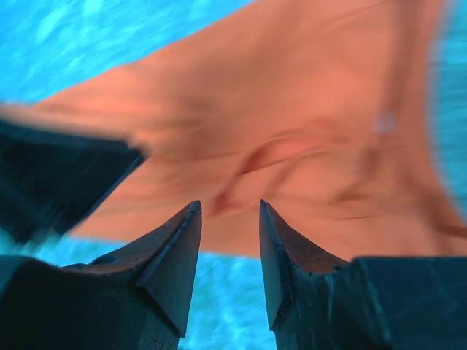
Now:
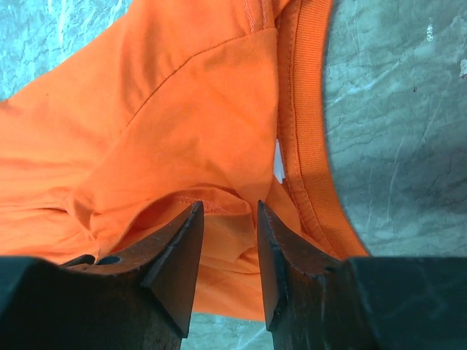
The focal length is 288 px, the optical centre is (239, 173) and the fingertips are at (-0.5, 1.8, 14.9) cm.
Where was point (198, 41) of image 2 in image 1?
[333, 11]
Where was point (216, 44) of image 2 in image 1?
[355, 11]
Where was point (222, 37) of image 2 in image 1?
[362, 6]
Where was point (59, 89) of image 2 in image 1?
[190, 52]
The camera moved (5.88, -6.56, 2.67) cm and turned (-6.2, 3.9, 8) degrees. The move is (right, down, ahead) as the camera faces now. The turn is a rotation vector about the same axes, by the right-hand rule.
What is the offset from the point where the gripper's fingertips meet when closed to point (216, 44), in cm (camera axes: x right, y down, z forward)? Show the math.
Match in image 1: (355, 11)
Lens distortion: small
Without the rotation = (355, 11) rotated by (6.2, -3.9, -8) degrees = (314, -43)
Disparity in x = 314 - 216 = 98 px
Pixels from centre = 314 - 239 = 75 px
Depth = (focal length · move right - pixels from centre · move ahead) / disparity = (288 · 5.88 - 75 · 2.67) / 98 = (1693.44 - 200.25) / 98 = 1493.19 / 98 = 15.2 cm
Right of the camera = (x - centre x) · depth / focal length = (216 - 239) · 15.2 / 288 = -1.2 cm
Down from the camera = (y - centre y) · depth / focal length = (44 - 173) · 15.2 / 288 = -6.8 cm
From the fingertips = (right, down, depth) - fingertips = (-1.2, -6.8, 15.2) - (-0.5, 1.8, 14.9) = (-0.7, -8.6, 0.3) cm
If I closed now, would that point be between the fingertips? no
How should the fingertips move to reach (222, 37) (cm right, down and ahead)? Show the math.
Match in image 1: (362, 6)
Lens distortion: small
Without the rotation = (362, 6) rotated by (6.2, -3.9, -8) degrees = (320, -49)
Disparity in x = 320 - 222 = 98 px
Pixels from centre = 320 - 239 = 81 px
Depth = (focal length · move right - pixels from centre · move ahead) / disparity = (288 · 5.88 - 81 · 2.67) / 98 = (1693.44 - 216.27) / 98 = 1477.17 / 98 = 15.1 cm
Right of the camera = (x - centre x) · depth / focal length = (222 - 239) · 15.1 / 288 = -0.9 cm
Down from the camera = (y - centre y) · depth / focal length = (37 - 173) · 15.1 / 288 = -7.1 cm
From the fingertips = (right, down, depth) - fingertips = (-0.9, -7.1, 15.1) - (-0.5, 1.8, 14.9) = (-0.4, -8.9, 0.2) cm
If I closed now, would that point be between the fingertips? no
